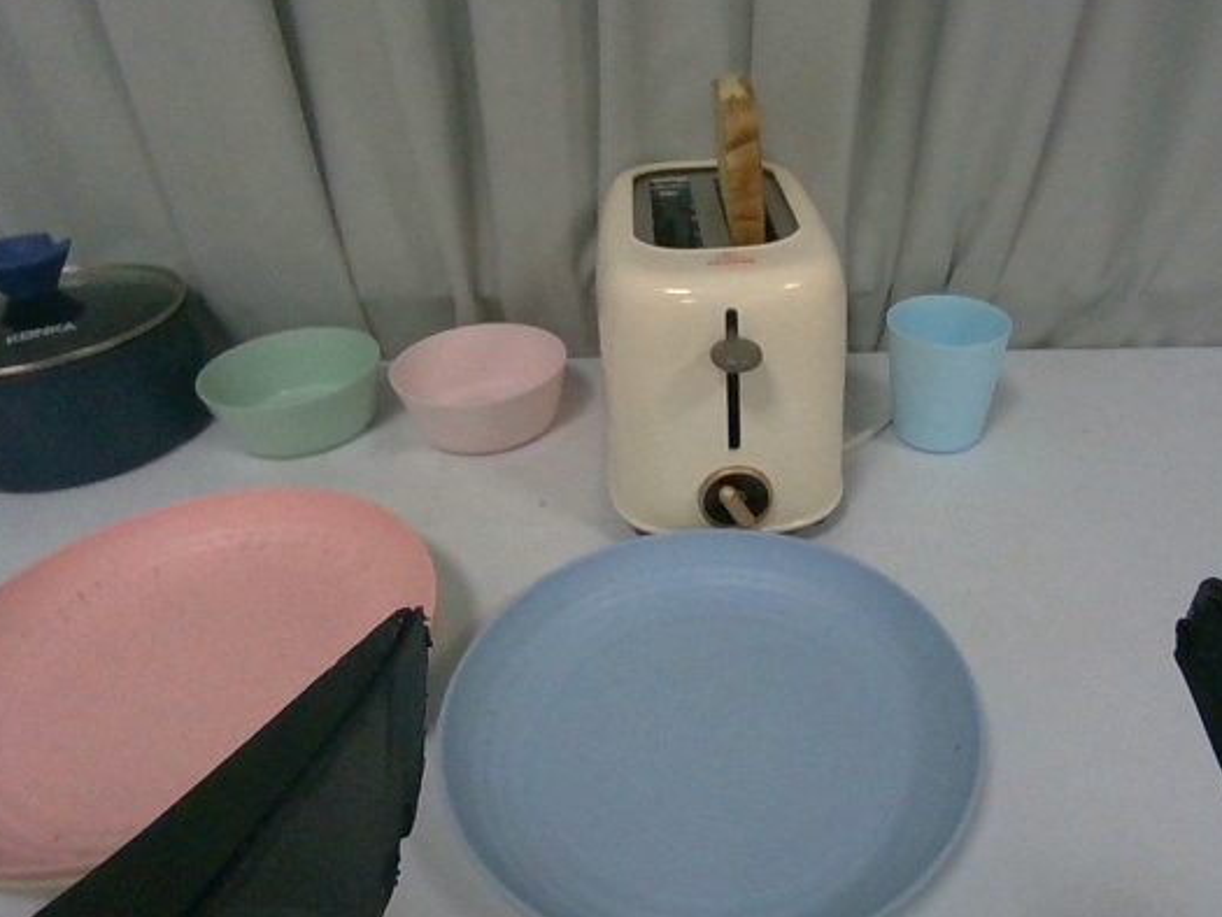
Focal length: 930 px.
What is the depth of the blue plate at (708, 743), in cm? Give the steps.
Actual span ≈ 22.7 cm
Edge pixels: (441, 742), (981, 742)
Span in the image = 981 − 441 = 540 px
Distance from the camera = focal length × actual span / span in the image = 930 × 22.7 / 540 = 39.1 cm
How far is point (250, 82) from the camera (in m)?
0.599
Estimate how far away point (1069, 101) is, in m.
0.610
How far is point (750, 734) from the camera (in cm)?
41.0
